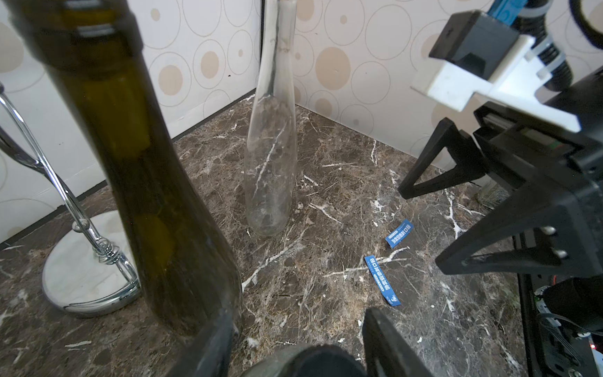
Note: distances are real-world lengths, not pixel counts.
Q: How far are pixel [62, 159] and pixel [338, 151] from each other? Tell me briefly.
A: The 3D distance between pixel [62, 159] and pixel [338, 151] comes to 52.5 cm.
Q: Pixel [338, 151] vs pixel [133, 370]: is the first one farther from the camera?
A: Yep.
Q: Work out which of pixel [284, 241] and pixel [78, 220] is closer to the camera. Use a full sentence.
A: Measured from the camera, the closer of pixel [284, 241] and pixel [78, 220] is pixel [78, 220].
